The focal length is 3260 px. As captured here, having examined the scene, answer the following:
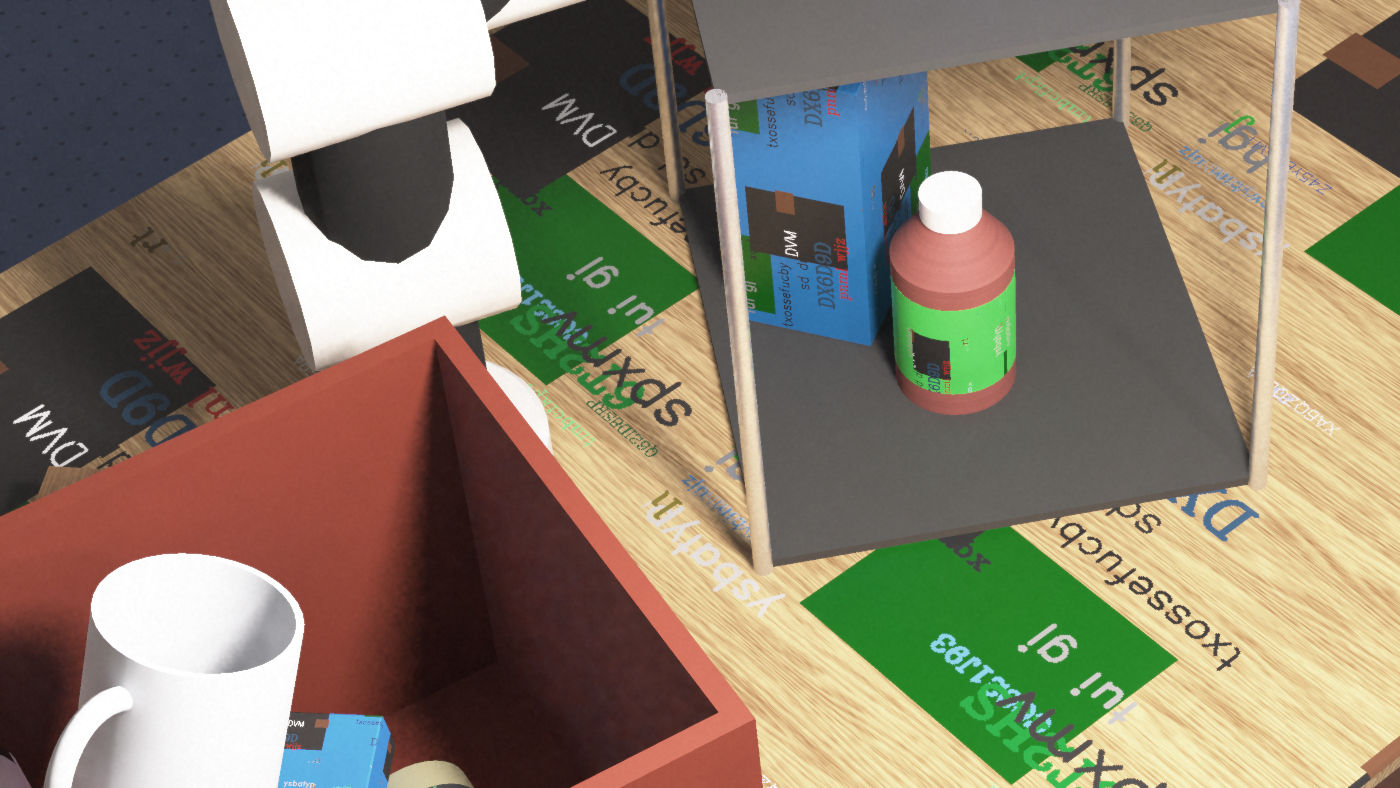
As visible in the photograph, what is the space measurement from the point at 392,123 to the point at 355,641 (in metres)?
0.245

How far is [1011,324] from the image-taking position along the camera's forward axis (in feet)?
5.244

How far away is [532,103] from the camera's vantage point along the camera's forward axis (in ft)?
5.958

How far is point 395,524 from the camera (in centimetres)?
144.0

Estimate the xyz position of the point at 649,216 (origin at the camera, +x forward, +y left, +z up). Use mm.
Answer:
(1745, 27, 95)

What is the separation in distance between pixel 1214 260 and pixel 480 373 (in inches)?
19.15

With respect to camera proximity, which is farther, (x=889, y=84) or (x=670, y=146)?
(x=670, y=146)

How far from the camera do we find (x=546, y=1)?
148.4 cm

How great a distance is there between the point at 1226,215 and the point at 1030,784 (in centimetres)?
38.5

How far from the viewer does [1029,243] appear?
5.577ft

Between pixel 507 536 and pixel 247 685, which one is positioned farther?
pixel 507 536

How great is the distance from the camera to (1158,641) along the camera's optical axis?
1517 millimetres

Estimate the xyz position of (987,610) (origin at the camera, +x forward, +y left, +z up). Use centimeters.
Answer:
(153.8, -13.6, -10.2)

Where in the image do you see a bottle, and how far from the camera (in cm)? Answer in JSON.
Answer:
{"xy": [953, 300], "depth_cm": 156.2}

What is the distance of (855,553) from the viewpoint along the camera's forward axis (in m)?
1.569

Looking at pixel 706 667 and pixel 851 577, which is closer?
pixel 706 667

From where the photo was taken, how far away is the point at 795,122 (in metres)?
1.562

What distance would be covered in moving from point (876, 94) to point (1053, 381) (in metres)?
0.177
